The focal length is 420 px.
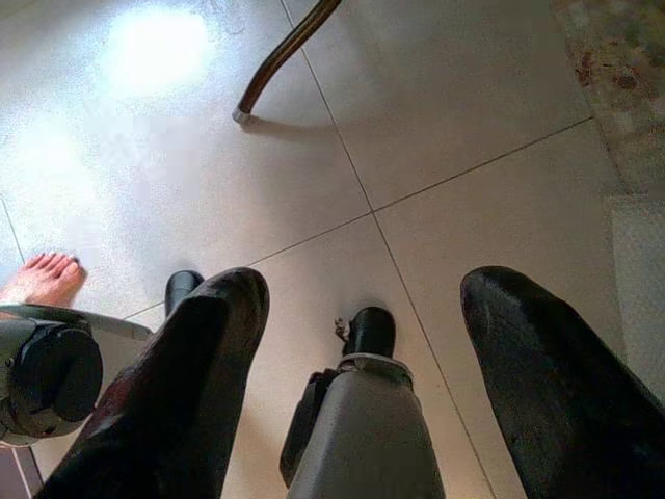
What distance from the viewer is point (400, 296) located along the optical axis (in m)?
0.62

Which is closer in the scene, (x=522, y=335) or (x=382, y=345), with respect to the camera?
(x=522, y=335)

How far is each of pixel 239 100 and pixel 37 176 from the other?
1.211 feet

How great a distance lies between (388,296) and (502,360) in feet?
1.81

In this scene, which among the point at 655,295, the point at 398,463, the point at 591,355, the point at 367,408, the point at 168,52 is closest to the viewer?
the point at 591,355

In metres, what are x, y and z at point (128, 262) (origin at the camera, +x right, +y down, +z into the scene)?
(-0.328, 0.024, 0.676)

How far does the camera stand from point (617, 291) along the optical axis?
0.59 m

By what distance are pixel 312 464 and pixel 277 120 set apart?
553 millimetres

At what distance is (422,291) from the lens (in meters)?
0.62

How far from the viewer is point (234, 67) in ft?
2.13

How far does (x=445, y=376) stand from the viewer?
62.0cm

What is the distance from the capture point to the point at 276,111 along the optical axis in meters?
0.64

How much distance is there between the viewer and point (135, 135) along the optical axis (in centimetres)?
67.2

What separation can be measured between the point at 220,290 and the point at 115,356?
0.35 m

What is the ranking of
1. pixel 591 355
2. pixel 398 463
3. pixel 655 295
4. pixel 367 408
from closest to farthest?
pixel 591 355 → pixel 398 463 → pixel 367 408 → pixel 655 295

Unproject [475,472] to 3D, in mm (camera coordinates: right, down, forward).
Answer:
(213, 333, 619)

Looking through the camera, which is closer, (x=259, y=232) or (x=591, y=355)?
(x=591, y=355)

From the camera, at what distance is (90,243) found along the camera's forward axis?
686 millimetres

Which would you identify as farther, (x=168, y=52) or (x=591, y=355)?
(x=168, y=52)

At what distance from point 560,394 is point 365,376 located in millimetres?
217

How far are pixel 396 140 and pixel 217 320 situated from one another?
0.59 meters

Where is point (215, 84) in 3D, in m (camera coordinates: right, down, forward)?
(-0.181, -0.254, 0.654)

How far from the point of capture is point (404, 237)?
0.62 m
